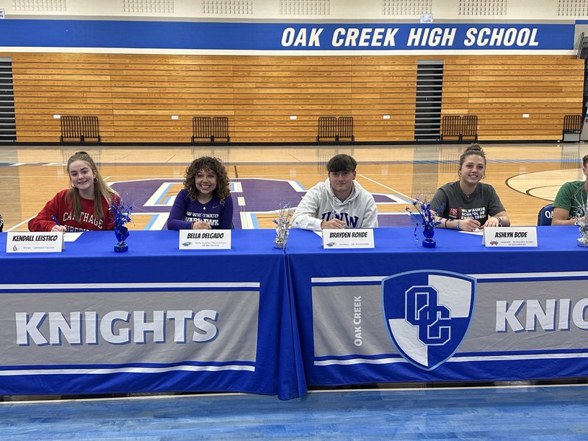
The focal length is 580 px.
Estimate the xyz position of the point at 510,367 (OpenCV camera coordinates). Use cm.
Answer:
(106, 72, 287)

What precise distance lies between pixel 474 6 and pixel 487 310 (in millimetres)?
22201

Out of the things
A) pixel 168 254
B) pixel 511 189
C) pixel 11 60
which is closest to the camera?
pixel 168 254

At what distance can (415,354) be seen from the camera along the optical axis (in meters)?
2.80

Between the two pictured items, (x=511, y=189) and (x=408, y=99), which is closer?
(x=511, y=189)

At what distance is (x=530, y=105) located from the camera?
23154 mm

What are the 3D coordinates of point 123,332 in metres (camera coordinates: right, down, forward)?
(-0.79, 0.52, 2.65)

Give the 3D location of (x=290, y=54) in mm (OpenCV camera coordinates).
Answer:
(-159, -6348, 22056)

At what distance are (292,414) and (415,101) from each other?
2146 centimetres

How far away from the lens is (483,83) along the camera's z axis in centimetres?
2283

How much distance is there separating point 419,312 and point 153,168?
11.5 metres

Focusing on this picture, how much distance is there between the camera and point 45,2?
20607 mm

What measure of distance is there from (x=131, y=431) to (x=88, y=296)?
0.62 meters

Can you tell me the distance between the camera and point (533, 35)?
22.8 meters

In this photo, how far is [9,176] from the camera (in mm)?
11623

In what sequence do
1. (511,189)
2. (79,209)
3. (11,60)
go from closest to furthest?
(79,209), (511,189), (11,60)

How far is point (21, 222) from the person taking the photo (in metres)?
6.91

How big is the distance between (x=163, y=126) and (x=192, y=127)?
1.11 m

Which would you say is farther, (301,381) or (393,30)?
(393,30)

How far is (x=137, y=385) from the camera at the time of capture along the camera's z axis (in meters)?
2.70

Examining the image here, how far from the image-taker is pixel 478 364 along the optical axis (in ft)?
9.37

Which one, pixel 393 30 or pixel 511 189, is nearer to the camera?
pixel 511 189

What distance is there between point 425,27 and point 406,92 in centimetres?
251
